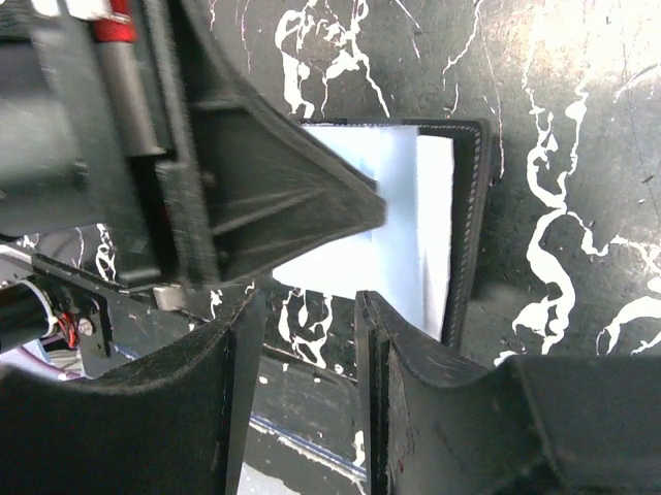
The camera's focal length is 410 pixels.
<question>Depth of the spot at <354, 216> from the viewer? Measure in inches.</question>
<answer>6.4 in</answer>
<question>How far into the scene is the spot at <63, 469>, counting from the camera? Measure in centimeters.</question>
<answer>3.5 cm</answer>
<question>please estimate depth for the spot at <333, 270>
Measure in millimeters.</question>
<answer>238 mm</answer>
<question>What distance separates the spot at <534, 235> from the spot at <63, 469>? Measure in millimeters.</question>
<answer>197 mm</answer>
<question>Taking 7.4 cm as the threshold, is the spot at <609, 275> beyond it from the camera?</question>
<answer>yep</answer>
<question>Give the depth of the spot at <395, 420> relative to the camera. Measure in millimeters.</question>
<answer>74 mm</answer>
